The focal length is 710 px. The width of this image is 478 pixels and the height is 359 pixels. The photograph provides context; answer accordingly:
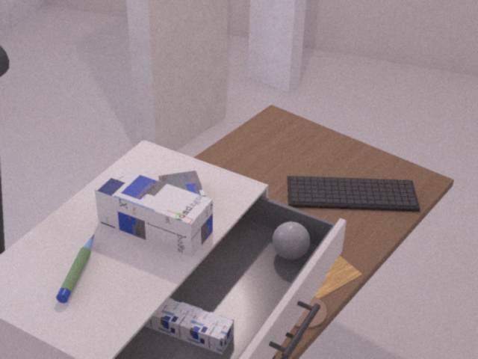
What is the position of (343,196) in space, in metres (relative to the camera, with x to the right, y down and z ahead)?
(0.289, 0.046, 1.961)

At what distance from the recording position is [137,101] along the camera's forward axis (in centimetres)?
344.9

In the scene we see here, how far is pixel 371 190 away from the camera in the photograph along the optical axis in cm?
198.5

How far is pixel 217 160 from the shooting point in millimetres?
2112

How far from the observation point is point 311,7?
4.485 metres

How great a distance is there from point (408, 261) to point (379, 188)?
116.4 centimetres

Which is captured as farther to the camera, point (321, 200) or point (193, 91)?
point (193, 91)

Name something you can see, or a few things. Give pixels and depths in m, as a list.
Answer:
- ball (290,240): 1.233 m
- keyboard (352,194): 1.970 m

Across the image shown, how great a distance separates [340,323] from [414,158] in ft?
4.064

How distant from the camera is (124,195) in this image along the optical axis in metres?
1.167

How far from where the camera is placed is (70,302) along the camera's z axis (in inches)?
42.23

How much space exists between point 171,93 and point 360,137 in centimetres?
106.5

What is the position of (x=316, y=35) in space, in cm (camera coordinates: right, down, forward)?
(49.8, -92.7, 458.5)

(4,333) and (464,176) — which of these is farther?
(464,176)

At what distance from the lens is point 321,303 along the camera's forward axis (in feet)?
5.428

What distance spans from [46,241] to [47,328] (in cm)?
19.2

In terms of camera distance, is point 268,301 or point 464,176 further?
point 464,176

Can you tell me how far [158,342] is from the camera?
1118 mm
